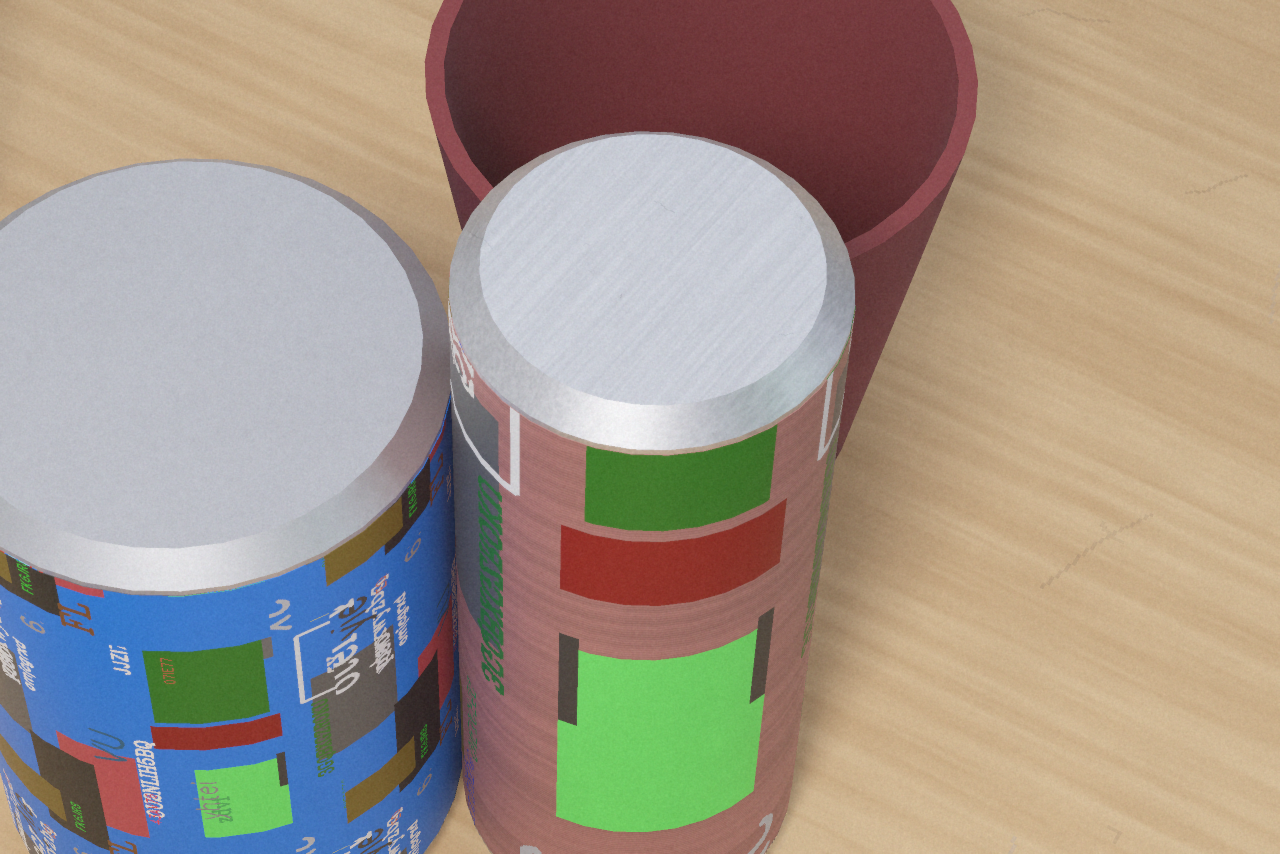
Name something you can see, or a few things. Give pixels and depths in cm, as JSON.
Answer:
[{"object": "can", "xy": [641, 492], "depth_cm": 41.7}]

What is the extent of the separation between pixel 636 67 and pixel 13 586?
16.9 cm

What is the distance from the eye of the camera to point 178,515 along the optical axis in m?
0.426

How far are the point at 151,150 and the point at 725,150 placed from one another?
201 mm

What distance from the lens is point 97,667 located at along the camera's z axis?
44.1cm

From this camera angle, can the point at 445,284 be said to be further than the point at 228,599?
Yes

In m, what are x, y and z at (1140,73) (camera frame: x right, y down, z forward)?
(0.096, -0.068, 0.625)

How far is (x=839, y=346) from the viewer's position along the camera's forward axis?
42.0cm

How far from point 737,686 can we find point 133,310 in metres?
0.100

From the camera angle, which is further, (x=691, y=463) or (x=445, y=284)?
(x=445, y=284)

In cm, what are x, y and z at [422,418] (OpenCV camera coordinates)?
(-2.9, -0.1, 43.9)

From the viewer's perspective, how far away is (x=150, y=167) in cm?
46.1

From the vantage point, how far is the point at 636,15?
549 mm

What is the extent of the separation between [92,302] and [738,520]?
94mm

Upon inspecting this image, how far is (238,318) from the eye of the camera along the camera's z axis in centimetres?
44.5

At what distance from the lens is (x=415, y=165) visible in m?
0.607

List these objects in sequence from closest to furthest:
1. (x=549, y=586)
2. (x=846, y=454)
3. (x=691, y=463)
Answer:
(x=691, y=463)
(x=549, y=586)
(x=846, y=454)

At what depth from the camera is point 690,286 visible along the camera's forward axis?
1.379 ft
